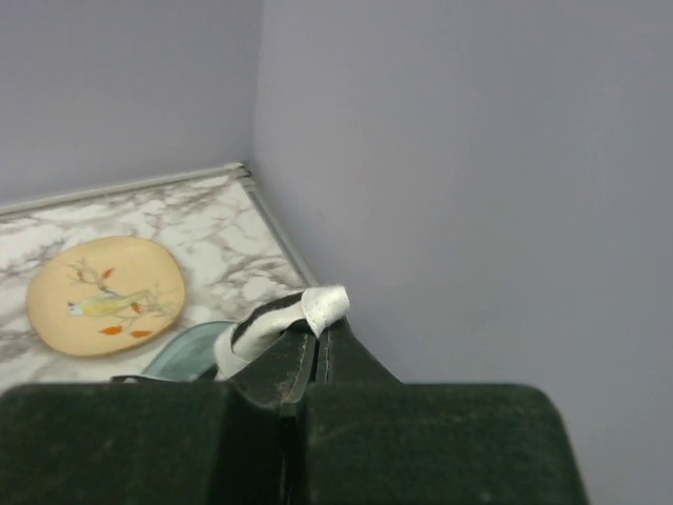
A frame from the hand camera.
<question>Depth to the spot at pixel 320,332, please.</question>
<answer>4.3 inches</answer>
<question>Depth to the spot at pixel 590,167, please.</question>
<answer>12.1 inches</answer>
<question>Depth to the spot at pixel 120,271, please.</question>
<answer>24.3 inches</answer>
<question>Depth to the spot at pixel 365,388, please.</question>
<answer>1.3 inches</answer>
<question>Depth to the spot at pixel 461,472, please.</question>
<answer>1.2 inches</answer>
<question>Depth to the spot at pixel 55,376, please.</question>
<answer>20.3 inches</answer>
